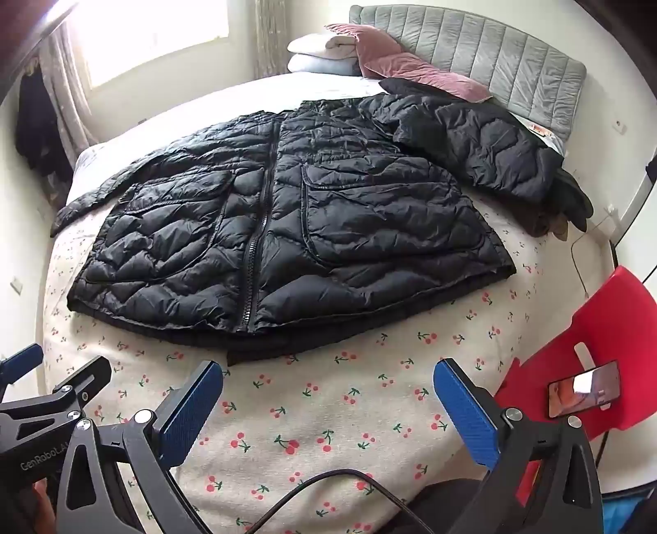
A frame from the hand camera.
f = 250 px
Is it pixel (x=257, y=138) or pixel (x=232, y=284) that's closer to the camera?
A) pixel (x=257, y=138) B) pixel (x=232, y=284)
B) pixel (x=232, y=284)
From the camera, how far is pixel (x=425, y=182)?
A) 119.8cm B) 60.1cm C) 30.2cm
C) 30.2cm
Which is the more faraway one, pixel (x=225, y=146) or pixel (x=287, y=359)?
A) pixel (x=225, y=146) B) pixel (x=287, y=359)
A) pixel (x=225, y=146)
